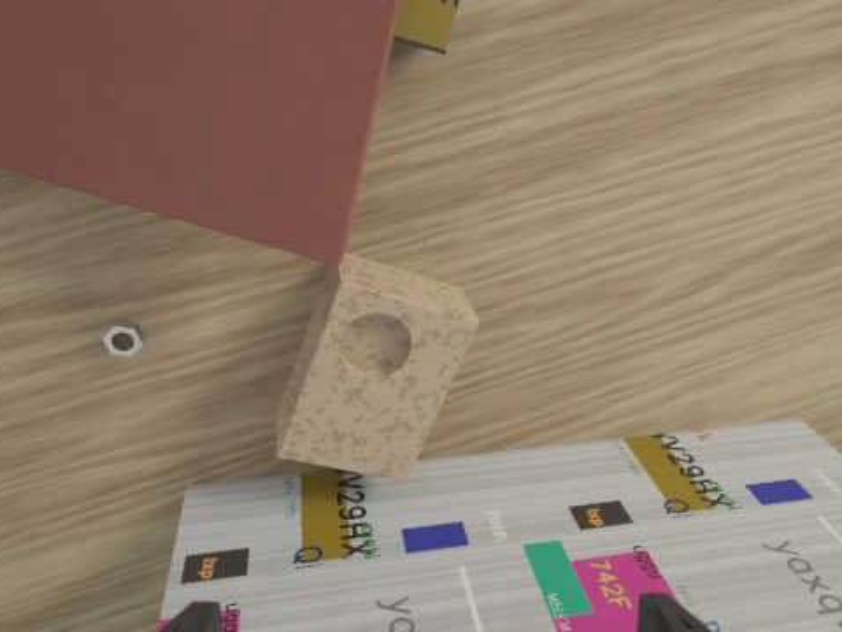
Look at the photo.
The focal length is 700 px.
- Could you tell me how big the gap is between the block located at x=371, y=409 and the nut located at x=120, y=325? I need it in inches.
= 2
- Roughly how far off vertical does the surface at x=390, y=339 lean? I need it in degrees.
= 90
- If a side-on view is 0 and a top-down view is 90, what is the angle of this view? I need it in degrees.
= 62
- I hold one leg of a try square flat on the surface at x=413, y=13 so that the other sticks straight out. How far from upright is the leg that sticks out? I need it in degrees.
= 0
